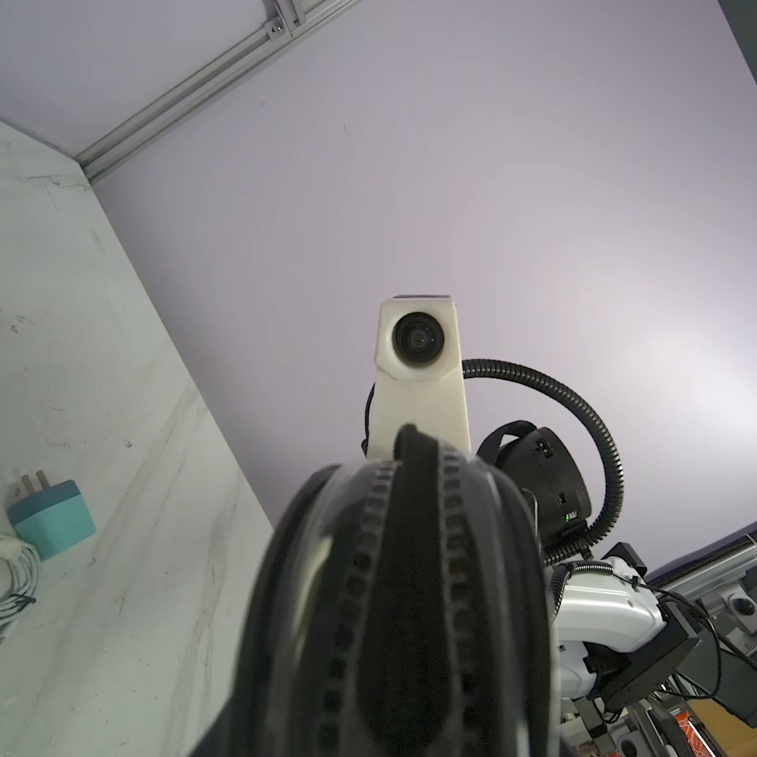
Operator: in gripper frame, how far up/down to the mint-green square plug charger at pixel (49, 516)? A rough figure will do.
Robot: Down: 14 centimeters.
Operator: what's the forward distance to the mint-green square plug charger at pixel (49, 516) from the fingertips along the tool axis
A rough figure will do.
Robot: 18 centimeters.
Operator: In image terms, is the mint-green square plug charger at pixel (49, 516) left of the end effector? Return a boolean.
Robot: True
